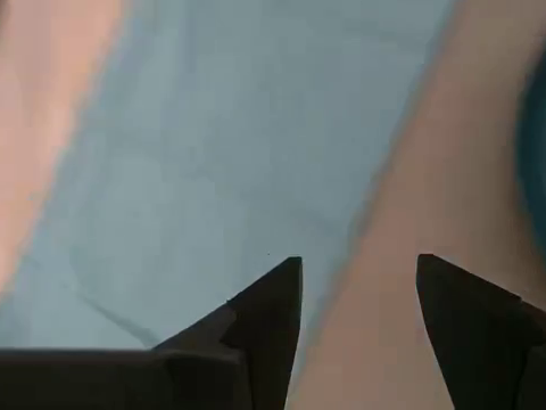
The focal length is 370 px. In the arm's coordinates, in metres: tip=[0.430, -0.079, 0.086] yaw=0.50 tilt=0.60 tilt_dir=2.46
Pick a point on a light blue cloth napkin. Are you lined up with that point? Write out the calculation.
Light blue cloth napkin: at (241, 117)
Spot straight below the gripper: (389, 276)
Error right in the image ≈ -0.088 m
Error up in the image ≈ 0.099 m
Image right, in the arm's axes = (cos(yaw), sin(yaw)) = (cos(0.50), sin(0.50)) = (0.878, 0.479)
Image up, in the arm's axes = (-sin(yaw), cos(yaw)) = (-0.479, 0.878)
Move = error right * image right + error up * image up = -0.088 * (0.878, 0.479) + 0.099 * (-0.479, 0.878) = (-0.125, 0.045) m
Target = tip + move = (0.430, -0.079) + (-0.125, 0.045) = (0.305, -0.034) m
Length of the move = sqrt((-0.125)^2 + 0.045^2) = 0.133 m
Lined up (within 0.02 m)? 0.133 >= 0.02, so no
